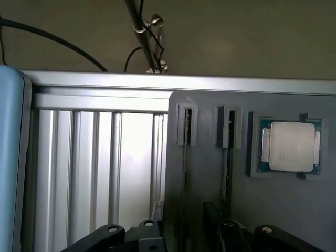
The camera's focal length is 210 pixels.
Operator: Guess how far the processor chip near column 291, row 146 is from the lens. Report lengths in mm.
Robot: It's about 174 millimetres away.
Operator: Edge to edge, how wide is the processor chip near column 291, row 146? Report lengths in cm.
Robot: Just about 5.0 centimetres.
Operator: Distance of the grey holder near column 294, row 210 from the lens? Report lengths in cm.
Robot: Its depth is about 18.7 centimetres.
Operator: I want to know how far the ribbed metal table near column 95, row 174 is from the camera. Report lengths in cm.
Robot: It's 20.2 centimetres away.
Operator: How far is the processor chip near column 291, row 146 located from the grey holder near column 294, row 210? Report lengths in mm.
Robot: Around 62 millimetres, point to point.
